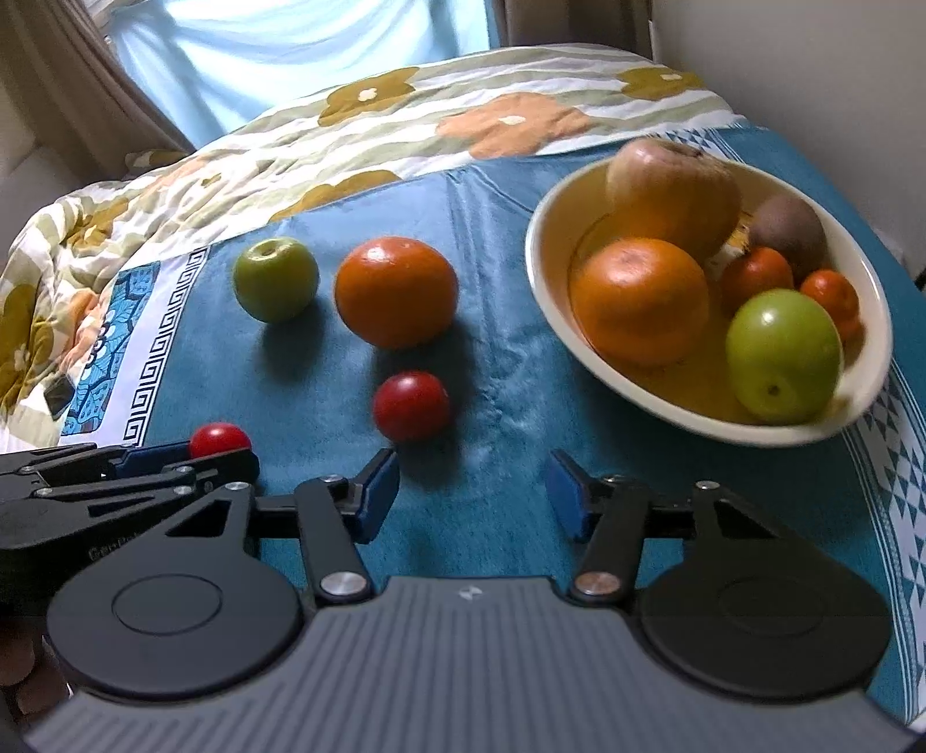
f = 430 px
<question>Which way must the orange located at (397,291) move to reach the large tan apple, left or right?</question>
<answer>right</answer>
<question>Would you say the orange located at (397,291) is narrower than 0.079 metres? Yes or no?</question>
<answer>yes</answer>
<question>The orange located at (397,291) is the target. Which way does the white bowl located at (573,205) have to move in the image to reach it, right or left?</question>
<answer>left</answer>
<question>Which way across the photo must the green fruit located at (275,278) be dragged so that it reaches the white bowl located at (573,205)? Answer right or left.</question>
<answer>right</answer>
